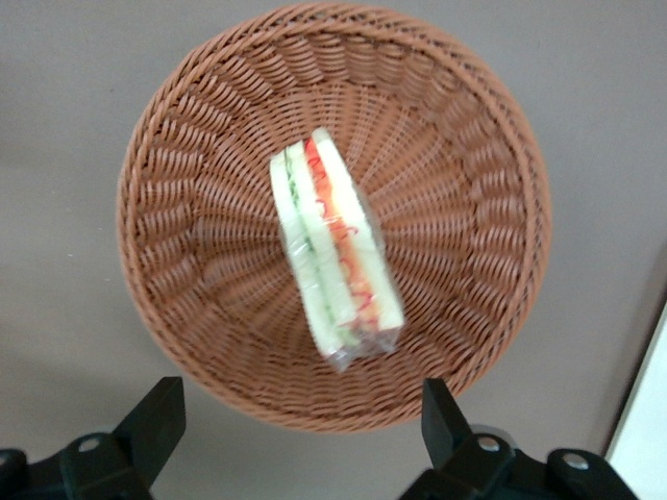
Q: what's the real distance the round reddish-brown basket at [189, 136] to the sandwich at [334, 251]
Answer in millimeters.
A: 141 millimetres
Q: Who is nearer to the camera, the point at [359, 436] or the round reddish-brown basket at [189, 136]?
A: The round reddish-brown basket at [189, 136]
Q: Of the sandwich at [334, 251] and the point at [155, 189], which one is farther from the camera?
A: The point at [155, 189]
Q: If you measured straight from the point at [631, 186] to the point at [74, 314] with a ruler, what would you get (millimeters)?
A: 468 millimetres
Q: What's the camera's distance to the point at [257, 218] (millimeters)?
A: 306 millimetres
